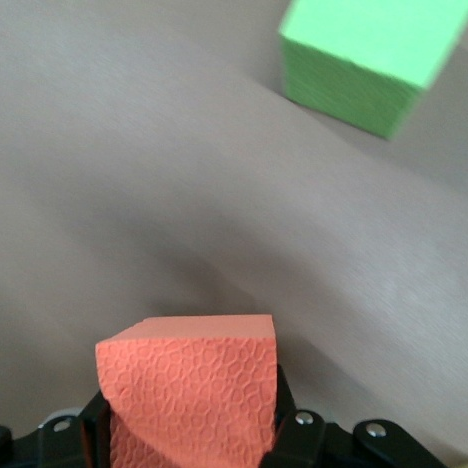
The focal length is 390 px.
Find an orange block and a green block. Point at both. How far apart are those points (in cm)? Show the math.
Orange block: at (189, 382), depth ≈ 12.4 cm
Green block: at (363, 59), depth ≈ 14.6 cm
Difference in the image plane ≈ 13.1 cm
Depth difference = 14.6 − 12.4 = 2.2 cm
Total distance = √(difference in the image plane² + depth difference²) = √(13.1² + 2.2²) = 13.3 cm
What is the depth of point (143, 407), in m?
0.126
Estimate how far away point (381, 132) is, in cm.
19.3
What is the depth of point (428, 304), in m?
0.187
